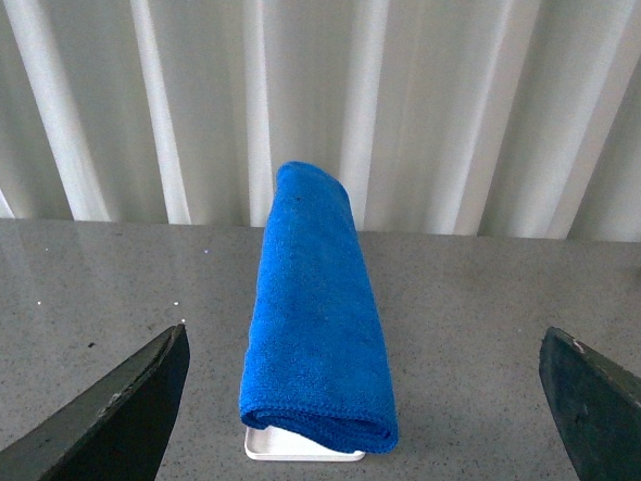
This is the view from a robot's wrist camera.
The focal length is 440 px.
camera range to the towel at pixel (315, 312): 33.0 cm.
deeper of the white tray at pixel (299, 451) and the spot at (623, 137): The spot at (623, 137).
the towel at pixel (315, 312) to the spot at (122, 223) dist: 52.6 cm.
